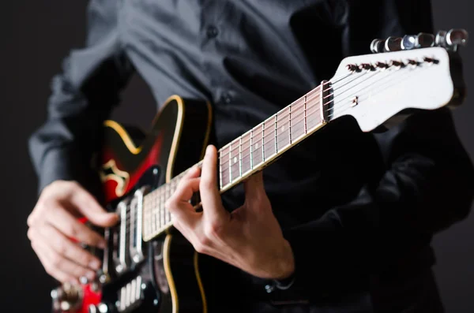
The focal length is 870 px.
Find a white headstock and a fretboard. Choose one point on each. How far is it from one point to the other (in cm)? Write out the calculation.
White headstock: pixel (392, 84), depth ≈ 103.2 cm
Fretboard: pixel (247, 154), depth ≈ 121.9 cm
Difference across the image ≈ 18.7 cm
Depth difference = 121.9 - 103.2 = 18.7 cm
Distance = sqrt(difference across the image^2 + depth difference^2) = sqrt(18.7^2 + 18.7^2) = 26.4 cm
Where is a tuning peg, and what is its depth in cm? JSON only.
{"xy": [452, 39], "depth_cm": 97.5}
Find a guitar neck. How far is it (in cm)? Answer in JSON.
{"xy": [323, 109], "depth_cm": 109.8}
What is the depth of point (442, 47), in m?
0.977
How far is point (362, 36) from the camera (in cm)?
133.2
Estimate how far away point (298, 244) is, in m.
1.294
